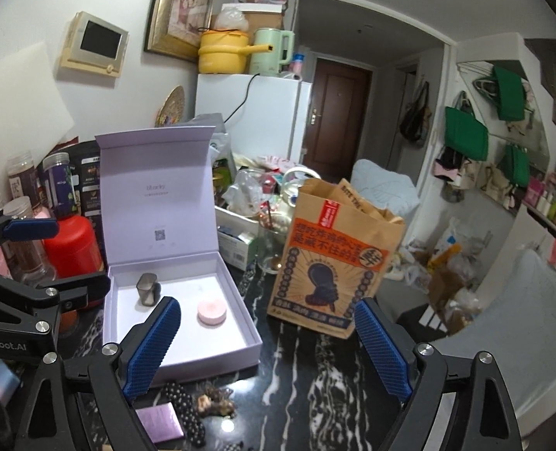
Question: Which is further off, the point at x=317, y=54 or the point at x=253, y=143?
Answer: the point at x=317, y=54

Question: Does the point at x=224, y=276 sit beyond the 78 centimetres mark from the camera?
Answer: no

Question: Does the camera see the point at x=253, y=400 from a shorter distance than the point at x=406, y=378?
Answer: no

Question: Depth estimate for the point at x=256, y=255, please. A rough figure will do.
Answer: approx. 53 centimetres

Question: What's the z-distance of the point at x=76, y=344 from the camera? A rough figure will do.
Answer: approx. 25 centimetres

